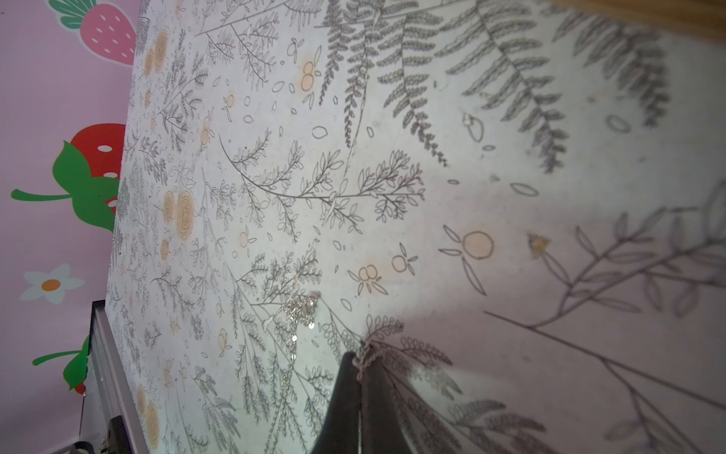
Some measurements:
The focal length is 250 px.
So which is further, point (x=57, y=215) or point (x=240, y=430)?
Answer: The more distant is point (x=57, y=215).
farther from camera: point (x=529, y=236) or point (x=186, y=373)?
Answer: I'd go with point (x=186, y=373).
Point (x=310, y=201) or point (x=546, y=268): which one is nearer the camera?
Answer: Point (x=546, y=268) is in front.
Roughly how far is point (x=310, y=201) from point (x=131, y=168) in the actual scene?
Answer: It comes to 34.2 centimeters.
Tell me the distance between the camera and point (x=131, y=168).
Answer: I'd say 32.8 centimeters.
How much is the distance from point (x=186, y=373) to point (x=57, y=215)?
Answer: I'd say 36.6 centimeters.
Find the distance between point (x=546, y=268) and point (x=529, y=236).
Answer: Estimated: 0.9 centimeters.
